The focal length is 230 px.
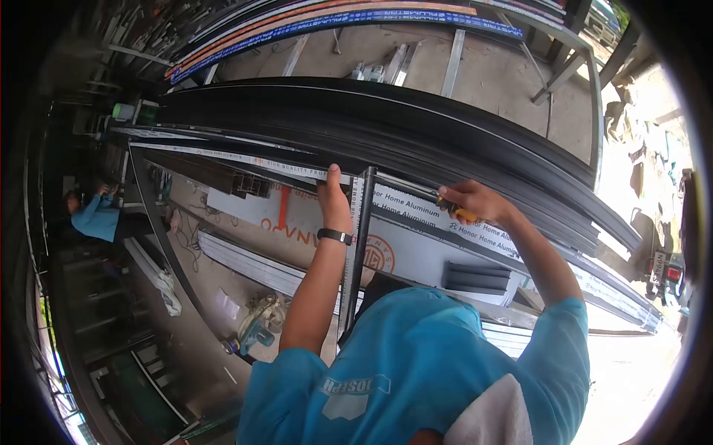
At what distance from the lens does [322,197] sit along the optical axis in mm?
448

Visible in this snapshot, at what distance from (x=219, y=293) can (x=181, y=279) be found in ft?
1.85

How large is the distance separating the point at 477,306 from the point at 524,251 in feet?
1.08

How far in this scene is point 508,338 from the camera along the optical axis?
3.459 ft

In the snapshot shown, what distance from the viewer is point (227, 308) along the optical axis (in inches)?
72.98

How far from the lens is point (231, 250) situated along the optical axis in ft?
5.64

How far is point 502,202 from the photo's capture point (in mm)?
331

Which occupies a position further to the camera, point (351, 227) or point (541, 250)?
point (351, 227)

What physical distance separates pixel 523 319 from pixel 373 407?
0.64 meters

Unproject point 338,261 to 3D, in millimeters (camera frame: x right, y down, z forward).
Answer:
(-25, 62, 435)

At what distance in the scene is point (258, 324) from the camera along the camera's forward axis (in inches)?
53.96

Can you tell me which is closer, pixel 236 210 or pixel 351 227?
pixel 351 227

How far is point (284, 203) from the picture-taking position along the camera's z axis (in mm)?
729

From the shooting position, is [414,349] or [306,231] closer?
[414,349]

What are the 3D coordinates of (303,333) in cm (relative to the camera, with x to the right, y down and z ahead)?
(-8.4, 18.1, 35.9)

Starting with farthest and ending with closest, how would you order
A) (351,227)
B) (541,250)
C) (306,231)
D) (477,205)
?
(306,231), (351,227), (477,205), (541,250)

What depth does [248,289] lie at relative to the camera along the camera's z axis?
1.81 m

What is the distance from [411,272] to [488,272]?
0.757ft

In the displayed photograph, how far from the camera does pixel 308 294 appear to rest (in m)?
0.39

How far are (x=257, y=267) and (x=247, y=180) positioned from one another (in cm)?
115.3

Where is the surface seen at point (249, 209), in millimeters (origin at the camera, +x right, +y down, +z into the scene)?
(-380, -72, 790)

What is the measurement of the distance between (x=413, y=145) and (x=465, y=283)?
0.40m

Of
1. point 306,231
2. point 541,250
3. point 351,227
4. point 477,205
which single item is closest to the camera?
point 541,250
